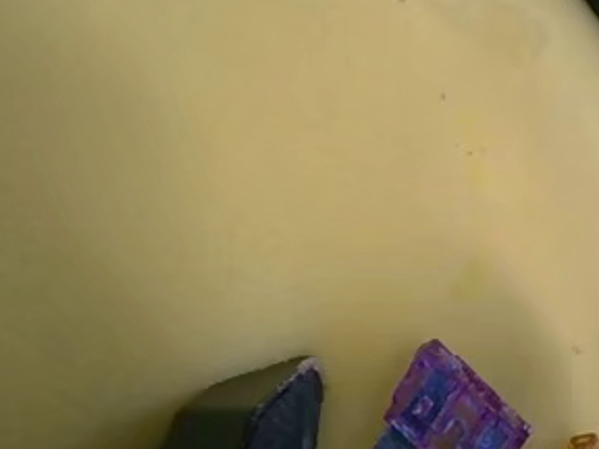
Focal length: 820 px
the spot at pixel x=132, y=59/the spot at pixel x=375, y=15 closer to camera:
the spot at pixel x=132, y=59
which farther the spot at pixel x=192, y=395 vs the spot at pixel x=570, y=154:
the spot at pixel x=570, y=154
nearer item, the spot at pixel x=589, y=314 vs the spot at pixel x=296, y=215:
the spot at pixel x=296, y=215
Euclidean distance the spot at pixel x=192, y=395 to the spot at pixel x=375, y=15:
6.6 centimeters
